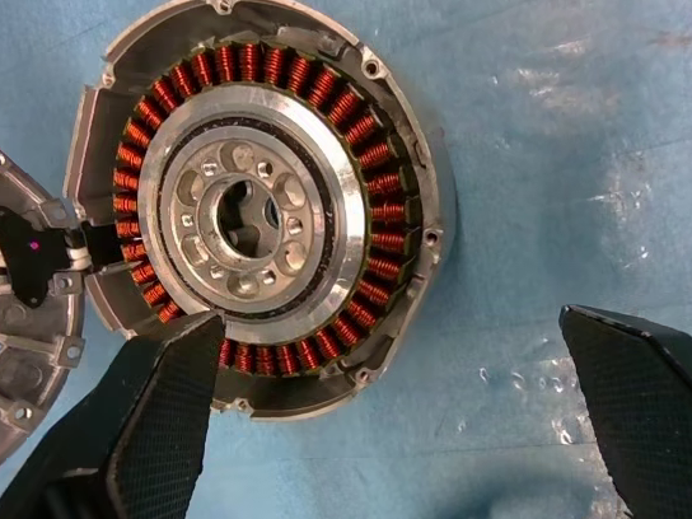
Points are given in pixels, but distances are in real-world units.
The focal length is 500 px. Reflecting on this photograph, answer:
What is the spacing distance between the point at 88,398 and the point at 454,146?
0.098 metres

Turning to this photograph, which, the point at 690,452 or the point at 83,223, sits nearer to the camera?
the point at 690,452

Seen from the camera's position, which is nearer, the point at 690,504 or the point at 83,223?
the point at 690,504

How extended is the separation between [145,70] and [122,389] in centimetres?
8.3

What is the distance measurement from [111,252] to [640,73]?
5.39 inches

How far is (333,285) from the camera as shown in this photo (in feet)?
0.366

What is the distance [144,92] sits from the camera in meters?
0.124

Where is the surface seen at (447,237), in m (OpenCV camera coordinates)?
(0.025, -0.005, 0.125)

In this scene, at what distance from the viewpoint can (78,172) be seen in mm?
125

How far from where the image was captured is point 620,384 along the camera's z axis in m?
0.080

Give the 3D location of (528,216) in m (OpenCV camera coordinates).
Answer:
(0.045, -0.010, 0.124)

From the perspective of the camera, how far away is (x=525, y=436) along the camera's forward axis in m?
0.136

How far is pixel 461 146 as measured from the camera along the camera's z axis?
0.126 m

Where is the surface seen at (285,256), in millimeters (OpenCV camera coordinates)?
(-14, 0, 115)

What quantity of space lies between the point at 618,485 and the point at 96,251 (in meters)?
0.128

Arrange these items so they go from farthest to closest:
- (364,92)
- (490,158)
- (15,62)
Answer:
(15,62)
(490,158)
(364,92)

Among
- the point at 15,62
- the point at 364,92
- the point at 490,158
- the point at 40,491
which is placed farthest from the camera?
the point at 15,62

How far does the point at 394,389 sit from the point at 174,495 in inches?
3.28

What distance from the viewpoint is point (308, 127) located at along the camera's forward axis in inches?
4.18

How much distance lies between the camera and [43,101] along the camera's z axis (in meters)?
0.174

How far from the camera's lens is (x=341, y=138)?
0.106 metres

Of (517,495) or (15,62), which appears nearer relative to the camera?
(517,495)

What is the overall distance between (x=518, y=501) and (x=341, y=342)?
7.5 centimetres
